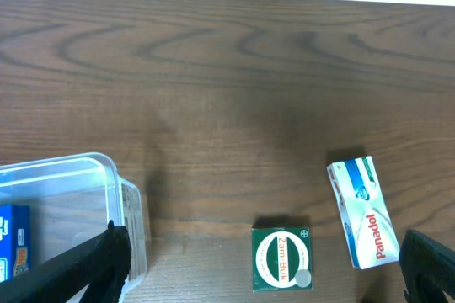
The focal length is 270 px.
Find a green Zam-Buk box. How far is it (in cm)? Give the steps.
Location: (281, 243)
Edge pixels: (252, 259), (310, 257)
Apparent size = √((310 − 252)² + (259 − 257)²) = 58 px
Real size ≈ 6.1 cm
Distance from the camera = focal length × real size / apparent size = 270 × 6.1 / 58 = 28.4 cm
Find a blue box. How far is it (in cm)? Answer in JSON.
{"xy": [13, 214], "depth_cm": 27.1}
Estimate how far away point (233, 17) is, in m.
0.394
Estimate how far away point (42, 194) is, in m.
0.302
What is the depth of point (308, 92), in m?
0.372
